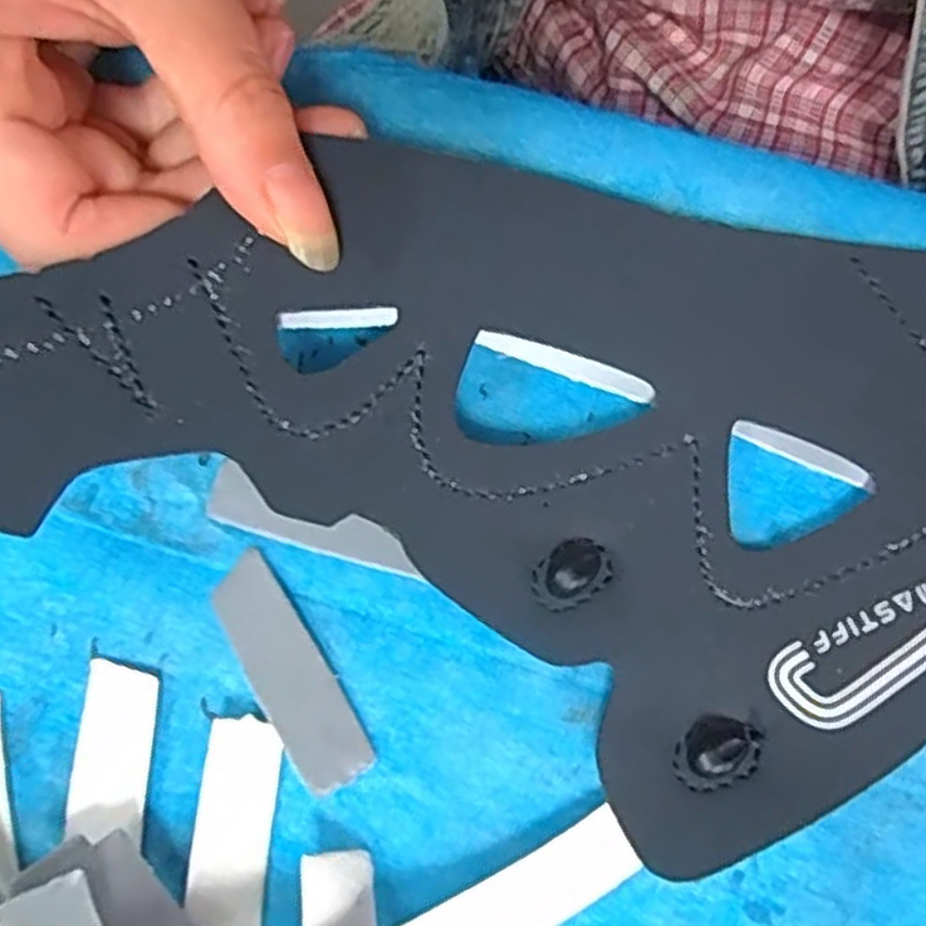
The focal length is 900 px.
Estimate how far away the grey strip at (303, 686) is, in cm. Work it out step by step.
Edge pixels: (229, 571), (349, 782)
Actual size ≈ 4.6 cm
Size in pixels = √((349 - 229)² + (782 - 571)²) = 243 px
Depth = focal length × actual size / size in pixels = 900 × 4.6 / 243 = 17.0 cm
